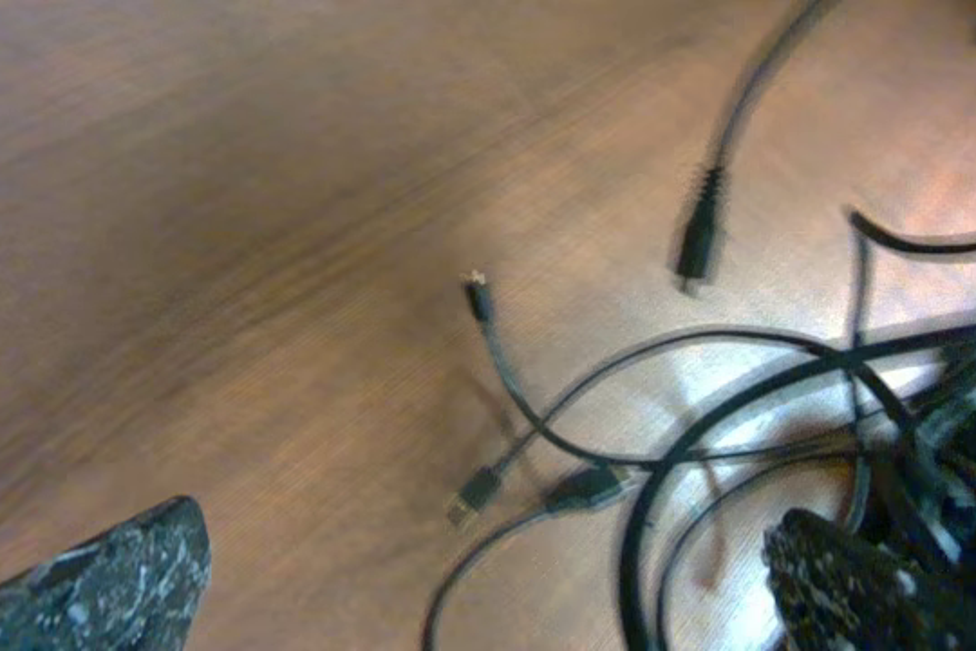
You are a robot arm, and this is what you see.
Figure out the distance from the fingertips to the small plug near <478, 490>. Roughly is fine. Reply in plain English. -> Distance from the fingertips to the small plug near <478, 490>: 9 inches.
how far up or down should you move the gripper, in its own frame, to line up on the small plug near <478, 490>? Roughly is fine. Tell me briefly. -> Go 6 inches down.
